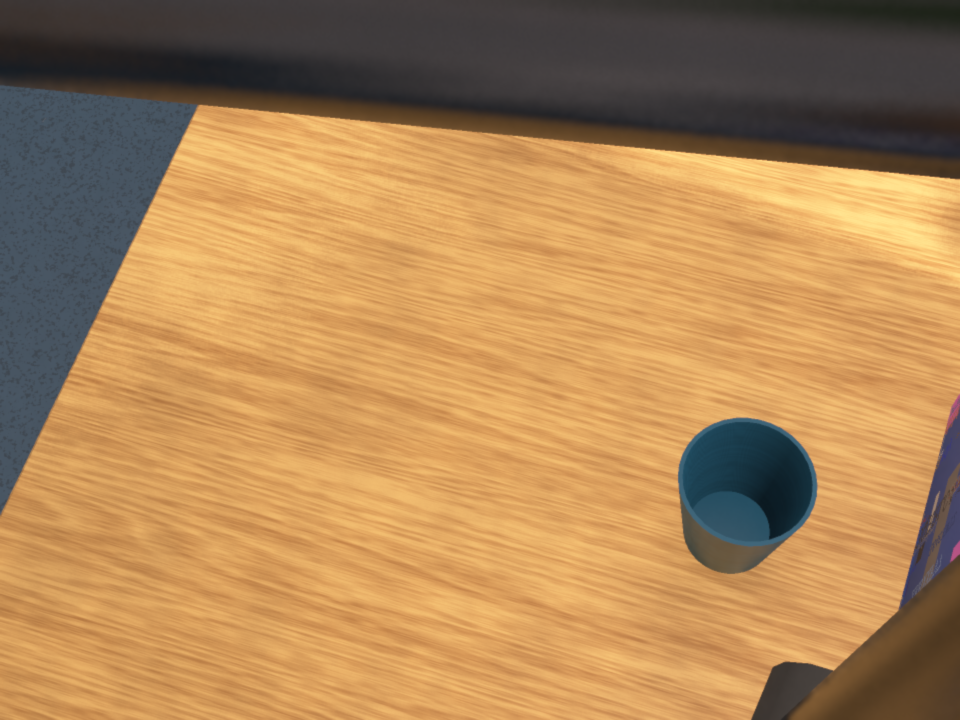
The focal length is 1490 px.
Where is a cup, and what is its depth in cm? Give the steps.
Pixel: (743, 492)
Endpoints: (684, 537), (795, 440)
Size in the image = sqrt((795 - 684)^2 + (537 - 440)^2) = 147 px
True size: about 9.5 cm
Depth = focal length * true size / size in the image = 1490 * 9.5 / 147 = 96.3 cm
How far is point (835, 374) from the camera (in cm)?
107.2
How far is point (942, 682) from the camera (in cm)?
53.1
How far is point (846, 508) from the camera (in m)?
1.026
